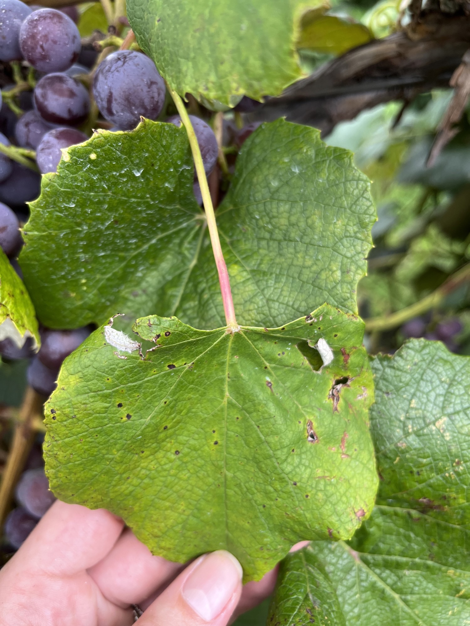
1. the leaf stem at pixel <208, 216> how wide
2 millimeters
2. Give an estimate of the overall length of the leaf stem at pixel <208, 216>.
70 millimeters
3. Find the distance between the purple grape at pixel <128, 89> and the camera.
167 millimeters
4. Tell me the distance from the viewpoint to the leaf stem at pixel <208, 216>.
174 millimeters
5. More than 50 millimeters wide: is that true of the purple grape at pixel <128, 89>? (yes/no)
No
